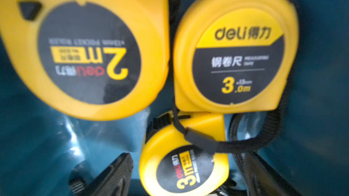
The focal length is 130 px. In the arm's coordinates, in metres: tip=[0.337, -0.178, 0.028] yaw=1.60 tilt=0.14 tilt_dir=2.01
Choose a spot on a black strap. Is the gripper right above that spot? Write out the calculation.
Black strap: at (205, 143)
Where the gripper would land: (182, 157)
Gap right in the image ≈ 0.009 m
Gap up in the image ≈ 0.032 m
Image right, in the arm's axes = (cos(yaw), sin(yaw)) = (cos(1.60), sin(1.60)) = (-0.029, 1.000)
Image up, in the arm's axes = (-sin(yaw), cos(yaw)) = (-1.000, -0.029)
Move = gap right × image right + gap up × image up = 0.009 × (-0.029, 1.000) + 0.032 × (-1.000, -0.029) = (-0.032, 0.008) m
New position = tip + move = (0.337, -0.178) + (-0.032, 0.008) = (0.305, -0.170) m
Distance to move = √((-0.032)² + 0.008²) = 0.033 m
Lined up (within 0.02 m)? 0.033 ≥ 0.02, so no
